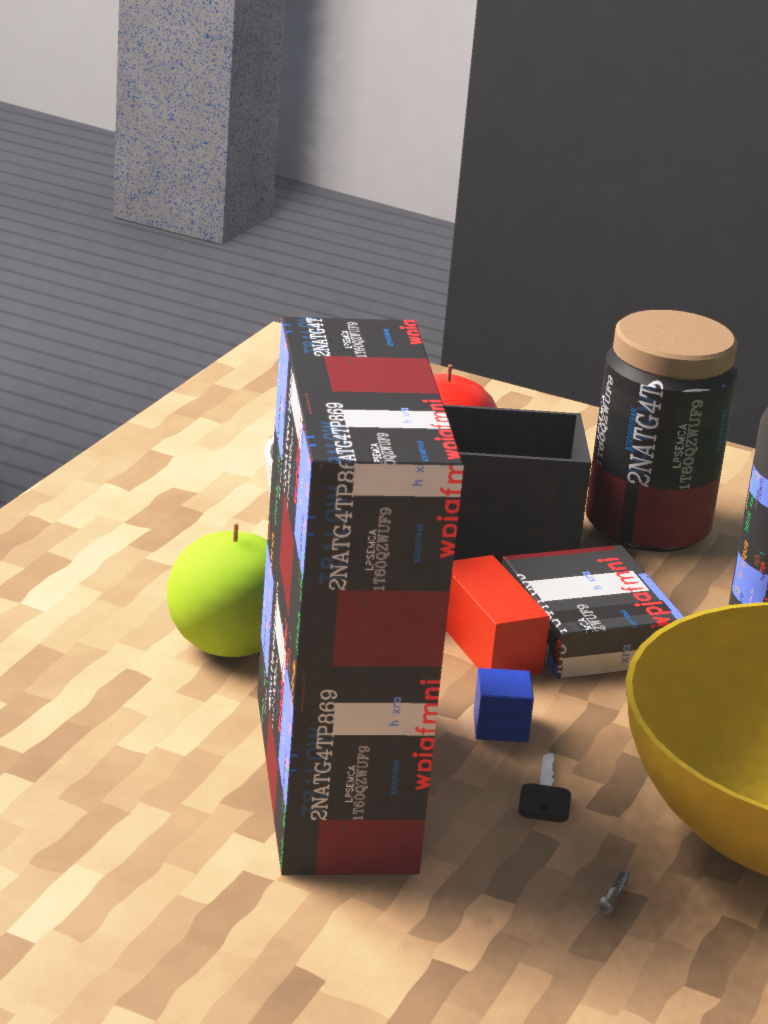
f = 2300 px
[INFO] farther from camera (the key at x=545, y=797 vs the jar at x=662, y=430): The jar.
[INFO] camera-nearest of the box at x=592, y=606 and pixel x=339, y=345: Pixel x=339, y=345.
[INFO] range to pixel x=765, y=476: 1.18 m.
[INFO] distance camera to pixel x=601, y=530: 1.35 m.
